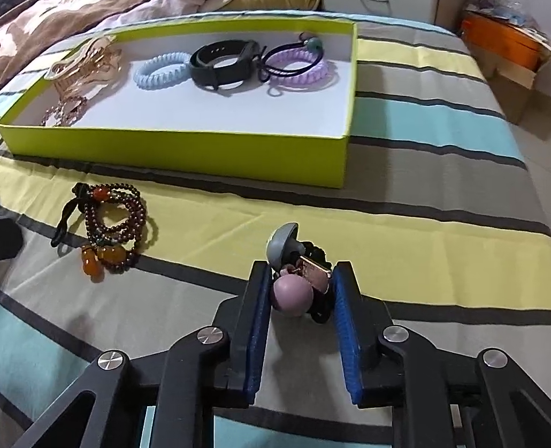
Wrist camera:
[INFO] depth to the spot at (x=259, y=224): 157 millimeters
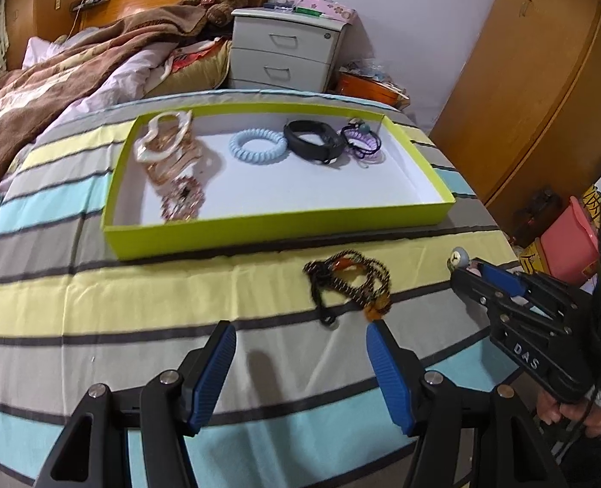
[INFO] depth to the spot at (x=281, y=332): 147 millimeters
